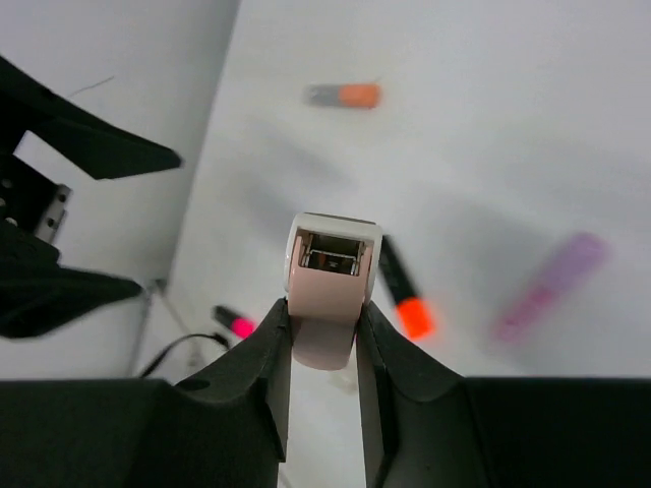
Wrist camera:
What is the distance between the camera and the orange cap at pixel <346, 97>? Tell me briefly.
Around 43.3 cm.
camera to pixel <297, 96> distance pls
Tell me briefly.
It's 51.4 cm away.
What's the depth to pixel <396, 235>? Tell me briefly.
Maybe 39.5 cm.
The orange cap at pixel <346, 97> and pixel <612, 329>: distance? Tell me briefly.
Best guess: 32.6 cm.
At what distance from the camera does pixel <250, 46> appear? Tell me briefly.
The camera is 59.9 cm from pixel <250, 46>.
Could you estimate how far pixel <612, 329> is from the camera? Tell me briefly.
26.5 cm or so.
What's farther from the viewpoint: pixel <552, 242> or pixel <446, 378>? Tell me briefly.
Pixel <552, 242> is further.
